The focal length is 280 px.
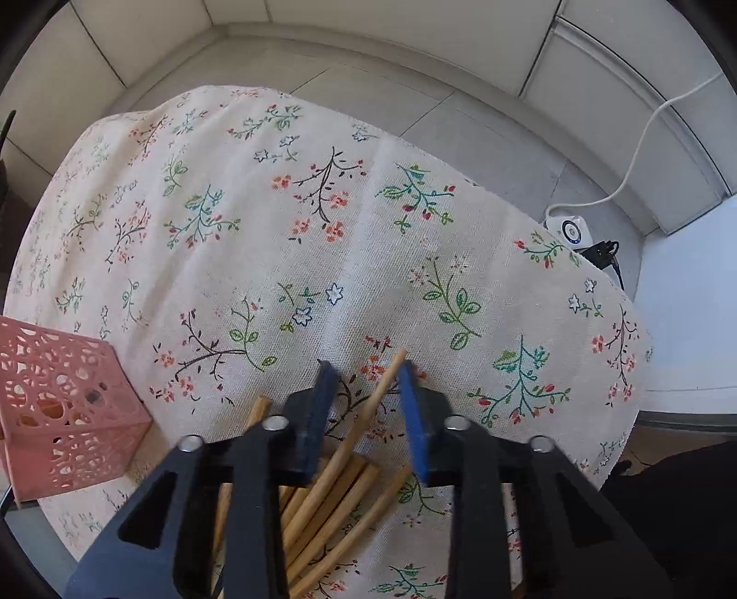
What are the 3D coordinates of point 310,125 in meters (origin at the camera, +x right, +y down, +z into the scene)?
(-0.038, -0.114, 0.156)

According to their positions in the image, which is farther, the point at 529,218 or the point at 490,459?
the point at 529,218

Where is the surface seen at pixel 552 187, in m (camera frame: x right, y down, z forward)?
(0.362, -0.225, 0.443)

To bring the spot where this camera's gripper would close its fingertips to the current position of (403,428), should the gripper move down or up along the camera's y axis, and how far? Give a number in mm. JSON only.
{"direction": "down", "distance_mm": 24}

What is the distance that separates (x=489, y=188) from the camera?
442 millimetres

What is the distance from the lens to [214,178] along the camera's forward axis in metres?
0.149

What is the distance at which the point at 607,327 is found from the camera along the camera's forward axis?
12.4 cm

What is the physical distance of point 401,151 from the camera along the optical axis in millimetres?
149

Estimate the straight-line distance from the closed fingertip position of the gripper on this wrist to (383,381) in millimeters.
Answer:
9

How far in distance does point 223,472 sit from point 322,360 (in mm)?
69

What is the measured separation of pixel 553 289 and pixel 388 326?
9.2cm

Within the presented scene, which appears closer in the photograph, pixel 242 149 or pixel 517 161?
pixel 242 149

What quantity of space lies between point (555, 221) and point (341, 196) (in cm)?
40.2

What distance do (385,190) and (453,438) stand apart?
0.121 meters

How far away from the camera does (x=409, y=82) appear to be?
509 mm

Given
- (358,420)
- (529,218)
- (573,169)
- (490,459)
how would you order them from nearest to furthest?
1. (490,459)
2. (358,420)
3. (529,218)
4. (573,169)

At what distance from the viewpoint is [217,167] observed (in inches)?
5.94

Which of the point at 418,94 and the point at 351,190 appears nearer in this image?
the point at 351,190

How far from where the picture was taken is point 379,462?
117 millimetres

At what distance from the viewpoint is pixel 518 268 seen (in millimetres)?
132

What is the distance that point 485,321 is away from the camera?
0.421ft

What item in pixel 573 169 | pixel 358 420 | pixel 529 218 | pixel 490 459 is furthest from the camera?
pixel 573 169

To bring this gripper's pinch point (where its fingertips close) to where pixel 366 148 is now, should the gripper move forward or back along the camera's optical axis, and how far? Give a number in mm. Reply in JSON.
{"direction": "forward", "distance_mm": 19}

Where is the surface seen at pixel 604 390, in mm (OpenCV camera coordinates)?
(136, 52, 116)

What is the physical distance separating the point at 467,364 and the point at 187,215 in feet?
0.591

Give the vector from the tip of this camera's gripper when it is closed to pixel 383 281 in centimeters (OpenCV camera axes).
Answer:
(0.7, -4.4, 0.2)

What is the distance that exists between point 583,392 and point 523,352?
4.9cm
